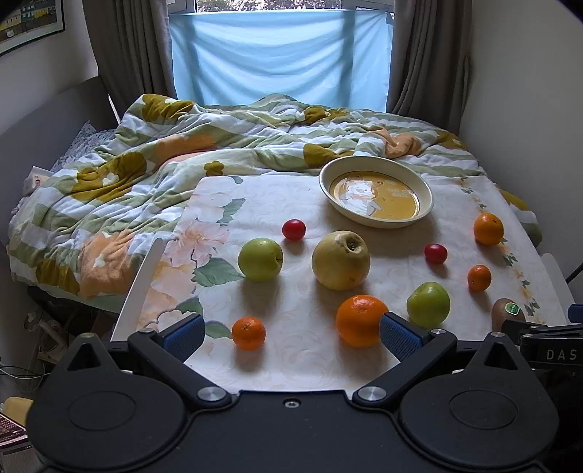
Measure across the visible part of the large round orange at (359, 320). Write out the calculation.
Actual size ~ 5.5 cm
Edges: (352, 347), (367, 294)
Apparent size = sqrt((367 - 352)**2 + (347 - 294)**2) = 55 px
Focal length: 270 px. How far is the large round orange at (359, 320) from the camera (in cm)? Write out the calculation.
Depth = focal length * actual size / apparent size = 270 * 5.5 / 55 = 27.0 cm
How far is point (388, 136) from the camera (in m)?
0.933
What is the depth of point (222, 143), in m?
0.917
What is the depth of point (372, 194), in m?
0.439
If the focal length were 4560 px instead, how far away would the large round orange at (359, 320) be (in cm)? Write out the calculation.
Depth = focal length * actual size / apparent size = 4560 * 5.5 / 55 = 456.0 cm
